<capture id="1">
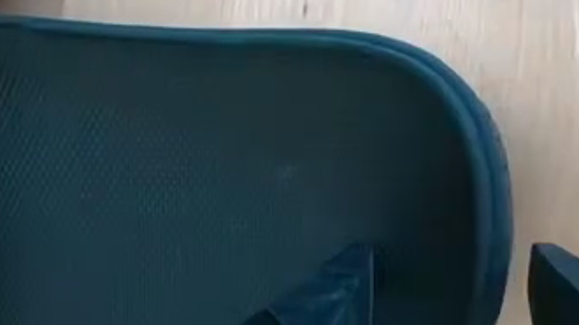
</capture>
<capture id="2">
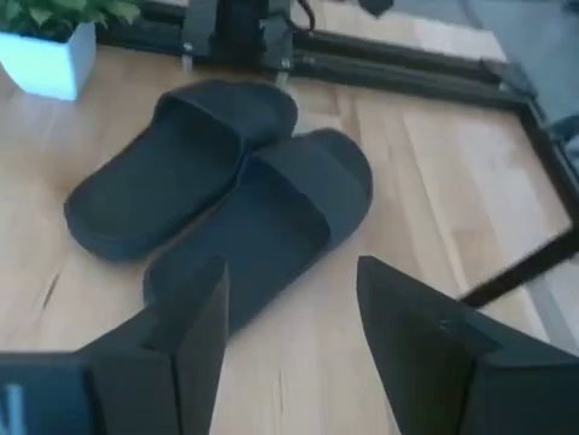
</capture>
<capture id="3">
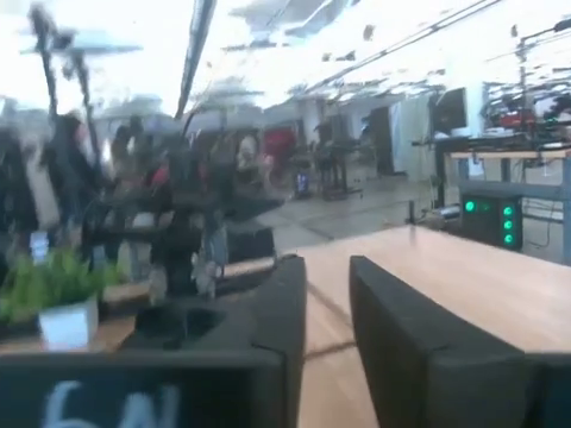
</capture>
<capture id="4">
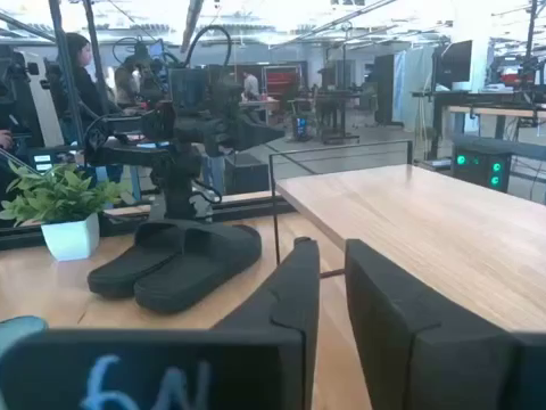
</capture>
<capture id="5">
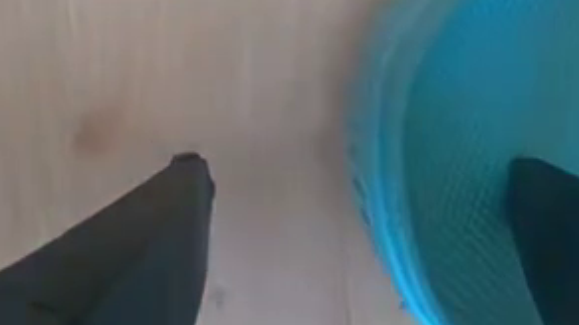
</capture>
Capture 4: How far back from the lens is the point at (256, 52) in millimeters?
3895 millimeters.
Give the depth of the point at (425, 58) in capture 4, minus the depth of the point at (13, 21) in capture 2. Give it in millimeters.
3629 millimeters.
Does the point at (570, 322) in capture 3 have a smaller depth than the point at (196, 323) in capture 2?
Nope.
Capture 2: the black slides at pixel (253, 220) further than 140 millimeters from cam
Yep.
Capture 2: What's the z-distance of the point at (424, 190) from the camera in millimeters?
392 millimeters.
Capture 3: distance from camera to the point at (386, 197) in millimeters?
4075 millimeters.
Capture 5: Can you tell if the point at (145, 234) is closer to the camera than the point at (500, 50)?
Yep.
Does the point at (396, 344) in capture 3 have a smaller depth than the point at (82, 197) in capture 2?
Yep.
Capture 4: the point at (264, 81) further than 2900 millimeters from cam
Yep.
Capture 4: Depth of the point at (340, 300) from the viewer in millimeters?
452 millimeters.
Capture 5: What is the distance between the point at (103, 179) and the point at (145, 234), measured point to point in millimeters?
44 millimeters.
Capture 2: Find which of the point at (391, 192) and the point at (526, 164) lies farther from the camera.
The point at (526, 164).
